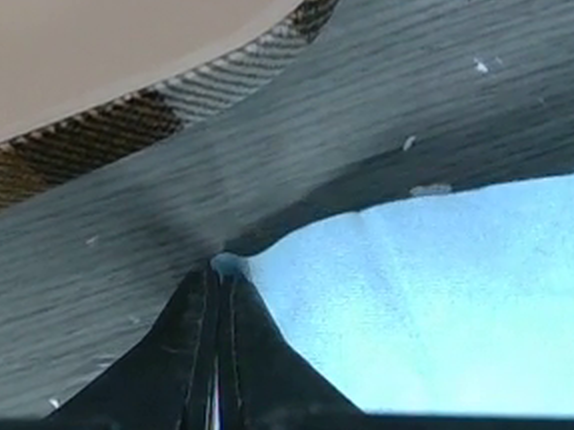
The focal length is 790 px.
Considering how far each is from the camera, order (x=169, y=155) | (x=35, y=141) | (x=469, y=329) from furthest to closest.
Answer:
(x=469, y=329) > (x=169, y=155) > (x=35, y=141)

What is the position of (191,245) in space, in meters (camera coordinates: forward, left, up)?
(0.147, 0.018, -0.006)

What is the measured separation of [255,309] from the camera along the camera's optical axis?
0.122 metres

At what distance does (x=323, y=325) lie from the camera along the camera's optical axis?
15.6 centimetres

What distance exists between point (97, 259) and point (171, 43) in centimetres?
7.2

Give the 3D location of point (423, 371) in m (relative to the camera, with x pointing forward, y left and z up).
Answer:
(0.165, -0.028, -0.032)

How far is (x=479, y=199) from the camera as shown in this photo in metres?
0.153

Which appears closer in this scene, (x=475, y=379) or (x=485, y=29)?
(x=485, y=29)

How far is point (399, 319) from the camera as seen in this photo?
0.159 metres

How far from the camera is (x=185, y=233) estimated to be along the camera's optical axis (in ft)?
0.477

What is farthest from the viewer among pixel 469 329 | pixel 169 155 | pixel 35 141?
pixel 469 329

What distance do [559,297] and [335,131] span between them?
0.060 meters

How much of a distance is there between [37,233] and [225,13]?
0.073 m

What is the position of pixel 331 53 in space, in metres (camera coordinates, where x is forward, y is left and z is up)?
(0.138, -0.007, 0.028)

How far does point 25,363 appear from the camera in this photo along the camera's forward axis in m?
0.150

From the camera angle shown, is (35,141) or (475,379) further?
(475,379)

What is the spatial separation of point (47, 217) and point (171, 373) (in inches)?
2.24

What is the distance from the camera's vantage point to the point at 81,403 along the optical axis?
3.30 inches

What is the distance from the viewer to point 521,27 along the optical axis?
5.62 inches

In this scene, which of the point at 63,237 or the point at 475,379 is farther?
the point at 475,379

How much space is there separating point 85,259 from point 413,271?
0.207ft

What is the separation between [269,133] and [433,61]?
3.2 centimetres

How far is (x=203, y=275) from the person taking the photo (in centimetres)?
14.3
